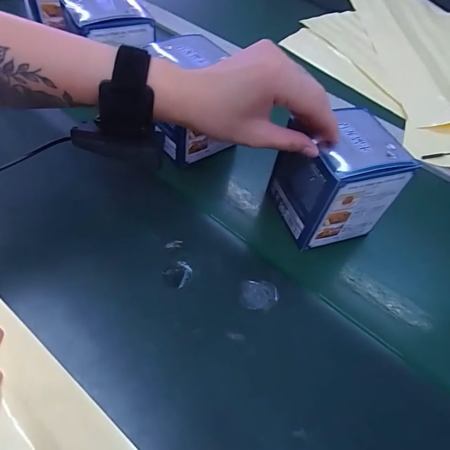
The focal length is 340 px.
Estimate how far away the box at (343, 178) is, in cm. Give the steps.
Edges: (289, 230), (401, 144)
Physical span ≈ 12.7 cm
Span in the image = sqrt((401 - 289)^2 + (230 - 144)^2) = 141 px
Distance from the camera = focal length * physical span / span in the image = 340 * 12.7 / 141 = 30.6 cm
